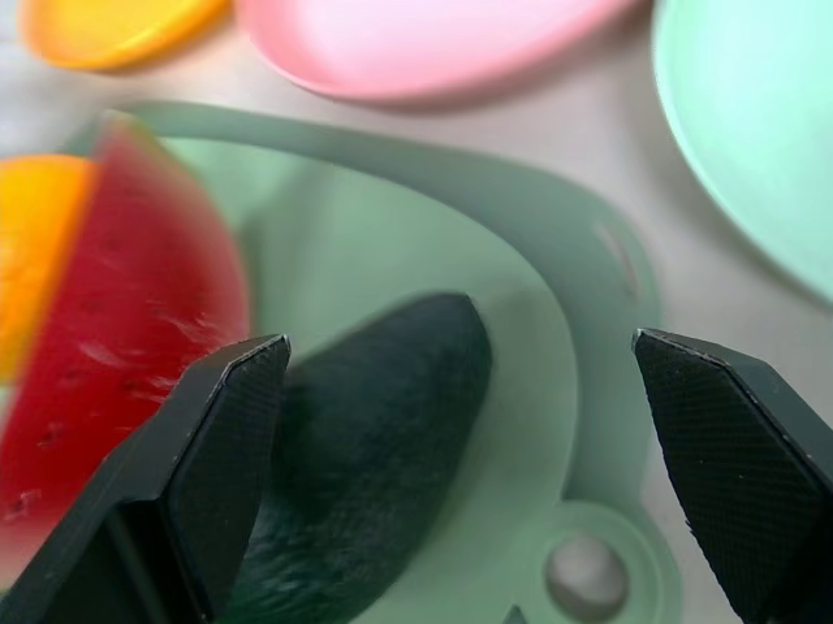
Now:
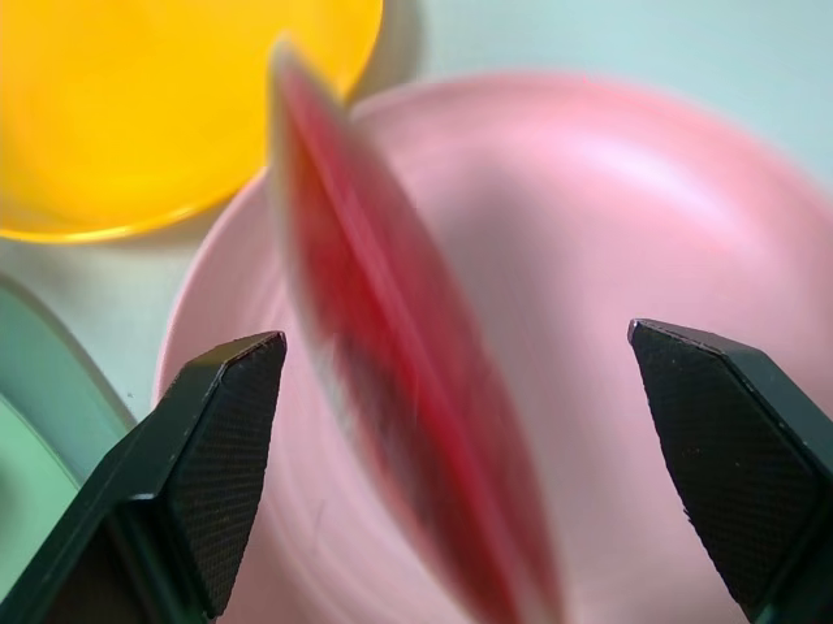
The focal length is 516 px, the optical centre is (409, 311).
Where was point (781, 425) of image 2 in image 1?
on the gripper
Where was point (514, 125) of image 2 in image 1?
out of view
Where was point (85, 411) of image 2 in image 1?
[191, 138]
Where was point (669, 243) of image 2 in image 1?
out of view
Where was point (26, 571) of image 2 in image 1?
on the gripper
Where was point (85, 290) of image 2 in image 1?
[165, 96]
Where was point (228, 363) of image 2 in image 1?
on the gripper
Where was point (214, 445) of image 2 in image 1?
on the gripper
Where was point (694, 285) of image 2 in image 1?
out of view
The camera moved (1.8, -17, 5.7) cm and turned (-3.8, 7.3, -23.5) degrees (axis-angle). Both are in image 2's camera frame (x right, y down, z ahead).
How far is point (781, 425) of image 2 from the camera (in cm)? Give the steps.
Match in image 1: it moves with the camera, so can't triangulate
Depth ≈ 6.4 cm
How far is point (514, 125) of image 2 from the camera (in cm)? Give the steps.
Match in image 1: out of view, so can't triangulate
Depth ≈ 18.7 cm
